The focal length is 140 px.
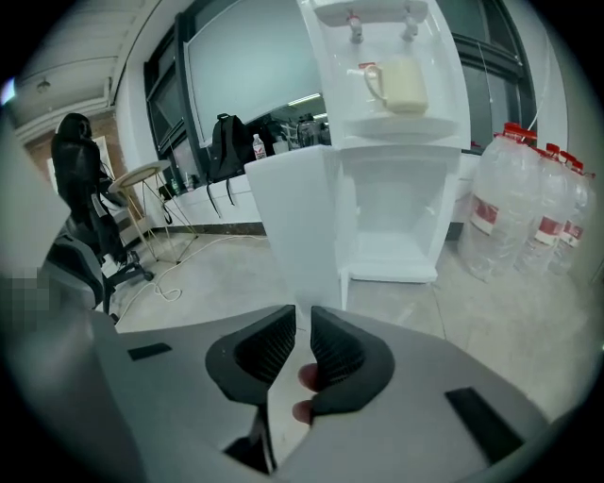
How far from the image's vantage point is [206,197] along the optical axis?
3.087 ft

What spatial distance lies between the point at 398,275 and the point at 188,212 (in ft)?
5.389

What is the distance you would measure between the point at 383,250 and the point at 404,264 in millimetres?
89

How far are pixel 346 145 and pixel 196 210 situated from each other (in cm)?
130.5

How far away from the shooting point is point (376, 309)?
0.357 m

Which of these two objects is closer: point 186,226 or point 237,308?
point 237,308

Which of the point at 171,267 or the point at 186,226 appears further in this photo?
the point at 186,226

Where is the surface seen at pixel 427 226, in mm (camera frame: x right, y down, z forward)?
(372, -30, 341)

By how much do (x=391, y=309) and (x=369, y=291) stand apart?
88 millimetres

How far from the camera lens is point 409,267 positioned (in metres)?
0.379

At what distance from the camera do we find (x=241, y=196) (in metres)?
0.810

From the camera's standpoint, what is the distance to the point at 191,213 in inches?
45.08

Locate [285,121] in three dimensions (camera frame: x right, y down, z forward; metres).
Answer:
(-0.118, -0.843, 0.869)

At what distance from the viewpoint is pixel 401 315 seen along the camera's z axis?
31.9cm

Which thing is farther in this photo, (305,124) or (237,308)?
(305,124)

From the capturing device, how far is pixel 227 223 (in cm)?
98.4

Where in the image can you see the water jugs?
[518,203]

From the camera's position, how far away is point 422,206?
33.9 centimetres
